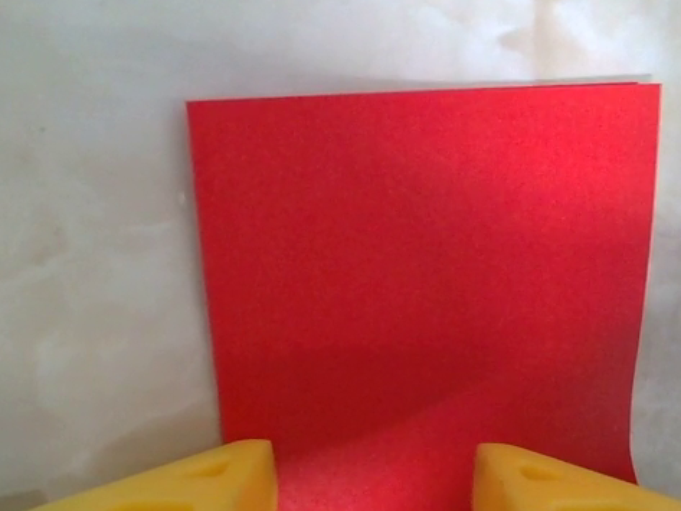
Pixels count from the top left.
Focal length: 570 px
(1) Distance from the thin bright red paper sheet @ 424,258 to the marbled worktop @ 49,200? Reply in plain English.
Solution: Roughly 5.8 cm in a straight line.
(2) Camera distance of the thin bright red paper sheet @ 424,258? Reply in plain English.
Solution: Depth: 9.9 cm.
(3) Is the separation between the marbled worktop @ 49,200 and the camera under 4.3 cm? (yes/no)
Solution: No.
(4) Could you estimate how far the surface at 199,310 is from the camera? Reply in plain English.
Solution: The depth is 8.6 cm.
